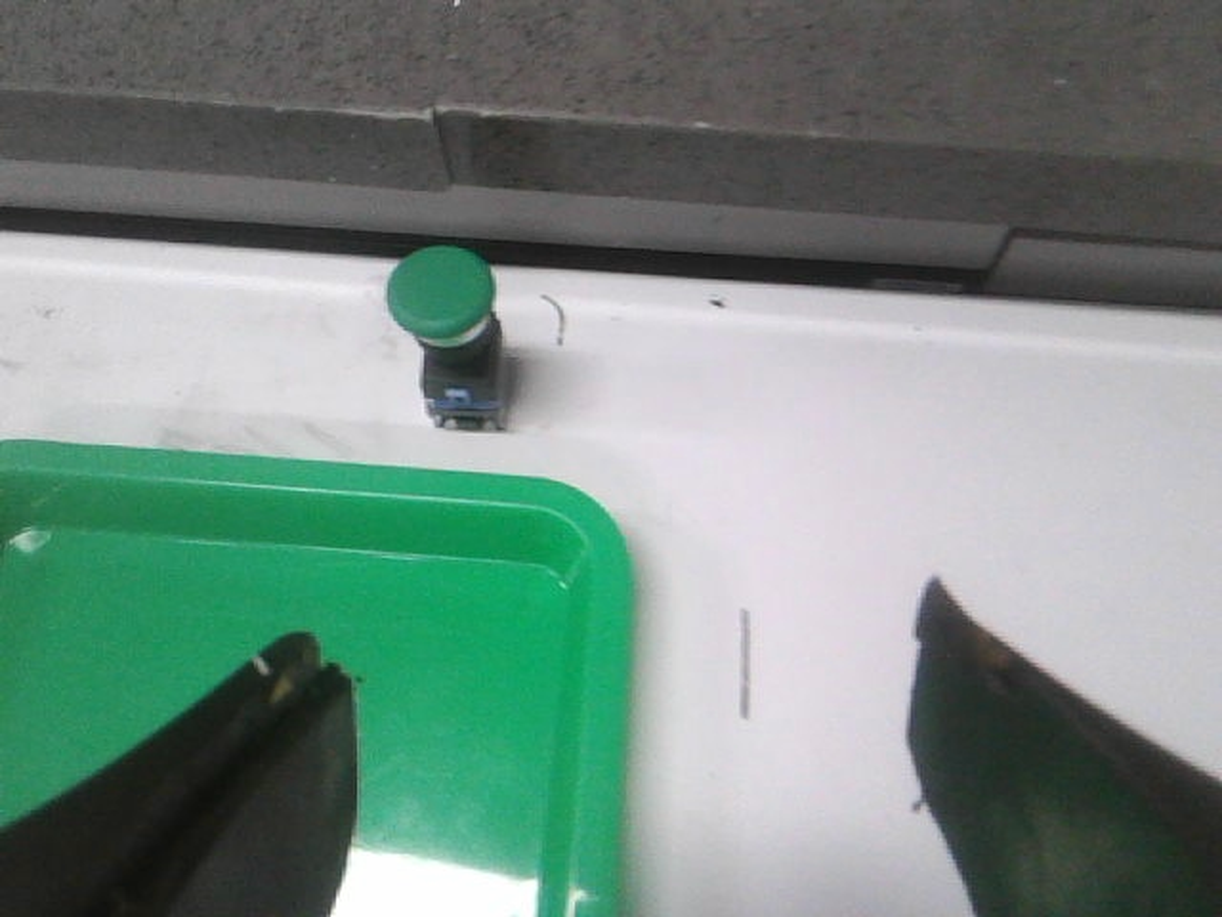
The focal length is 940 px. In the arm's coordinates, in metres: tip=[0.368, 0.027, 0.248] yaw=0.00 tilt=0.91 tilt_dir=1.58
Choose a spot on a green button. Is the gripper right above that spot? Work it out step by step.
Green button: pixel (443, 287)
Where the gripper would land: (647, 894)
Offset right in the picture ≈ -0.061 m
Offset up in the picture ≈ 0.179 m
Picture right, in the arm's axes = (cos(yaw), sin(yaw)) = (cos(0.00), sin(0.00)) = (1.000, 0.000)
Picture up, in the arm's axes = (-sin(yaw), cos(yaw)) = (0.000, 1.000)
Move = offset right * picture right + offset up * picture up = -0.061 * (1.000, 0.000) + 0.179 * (0.000, 1.000) = (-0.061, 0.179) m
Goal = tip + move = (0.368, 0.027) + (-0.061, 0.179) = (0.307, 0.206) m
Length of the move = sqrt((-0.061)^2 + 0.179^2) = 0.189 m
Lined up (within 0.02 m)? 0.189 >= 0.02, so no
